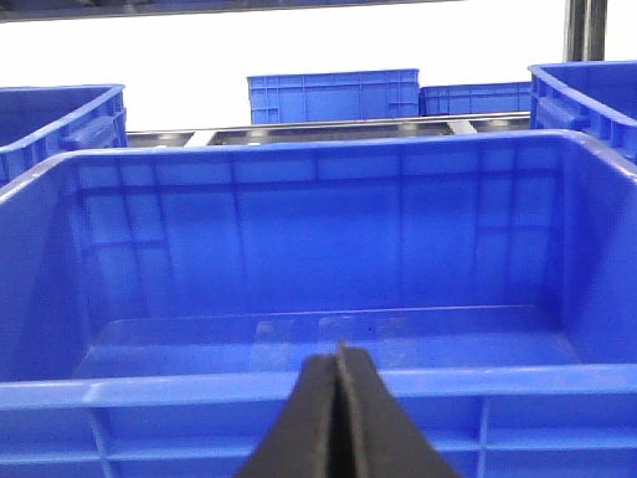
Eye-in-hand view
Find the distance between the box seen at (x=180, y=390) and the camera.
0.218 metres.

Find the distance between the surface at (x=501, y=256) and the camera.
0.535 metres.

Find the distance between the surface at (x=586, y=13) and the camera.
1.879 metres.

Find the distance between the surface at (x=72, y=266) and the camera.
0.506 metres.

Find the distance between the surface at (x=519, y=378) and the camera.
0.213 metres.

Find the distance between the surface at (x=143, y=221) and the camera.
0.527 metres.

